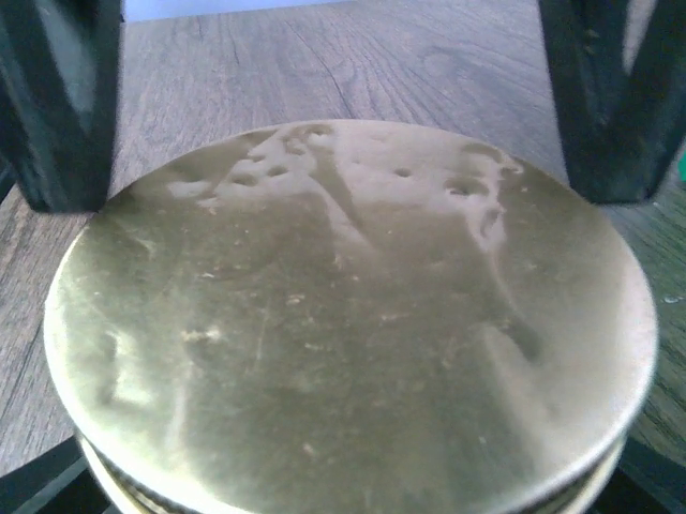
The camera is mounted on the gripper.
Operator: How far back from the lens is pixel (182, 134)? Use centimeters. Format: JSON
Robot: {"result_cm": 24.5}
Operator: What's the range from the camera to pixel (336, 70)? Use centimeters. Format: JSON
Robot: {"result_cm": 31.5}
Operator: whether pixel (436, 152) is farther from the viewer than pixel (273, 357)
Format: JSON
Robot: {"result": true}
